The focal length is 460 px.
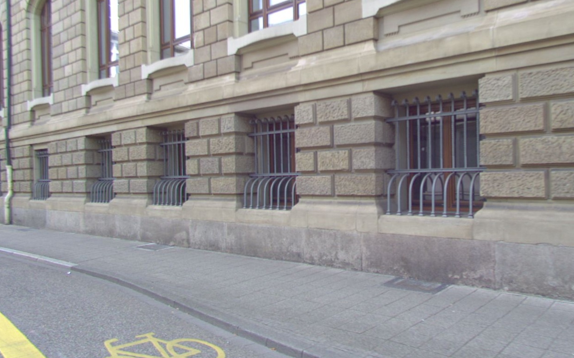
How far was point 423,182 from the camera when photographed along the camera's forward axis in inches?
302

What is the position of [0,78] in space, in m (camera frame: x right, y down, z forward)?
(-11.31, -3.91, 19.94)

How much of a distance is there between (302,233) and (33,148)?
40.8ft

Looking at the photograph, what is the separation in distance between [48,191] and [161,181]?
6.00 m

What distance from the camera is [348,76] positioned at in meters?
7.03

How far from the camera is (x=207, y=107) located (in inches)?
378

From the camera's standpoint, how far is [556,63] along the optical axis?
499cm

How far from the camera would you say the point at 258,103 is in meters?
8.52

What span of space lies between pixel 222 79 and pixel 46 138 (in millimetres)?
8654

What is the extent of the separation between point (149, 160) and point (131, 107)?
1.31 meters

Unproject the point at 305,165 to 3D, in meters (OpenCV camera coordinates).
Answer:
(0.33, -0.21, 7.72)

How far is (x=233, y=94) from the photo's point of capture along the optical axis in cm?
886

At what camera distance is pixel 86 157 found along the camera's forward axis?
1368 cm

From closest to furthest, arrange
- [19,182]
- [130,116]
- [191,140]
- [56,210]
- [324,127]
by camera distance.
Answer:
[324,127]
[191,140]
[130,116]
[56,210]
[19,182]

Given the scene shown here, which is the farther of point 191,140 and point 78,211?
point 78,211

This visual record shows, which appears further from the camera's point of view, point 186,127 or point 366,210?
point 186,127

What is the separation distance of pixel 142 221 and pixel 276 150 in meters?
3.78

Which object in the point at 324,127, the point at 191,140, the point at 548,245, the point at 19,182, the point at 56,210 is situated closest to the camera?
the point at 548,245

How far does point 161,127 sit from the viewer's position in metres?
11.7

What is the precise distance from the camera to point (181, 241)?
1019 cm

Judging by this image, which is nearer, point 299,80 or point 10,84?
point 299,80

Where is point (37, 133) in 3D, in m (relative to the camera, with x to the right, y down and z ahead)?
(-7.79, -1.40, 15.69)

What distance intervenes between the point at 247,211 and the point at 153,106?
3790mm
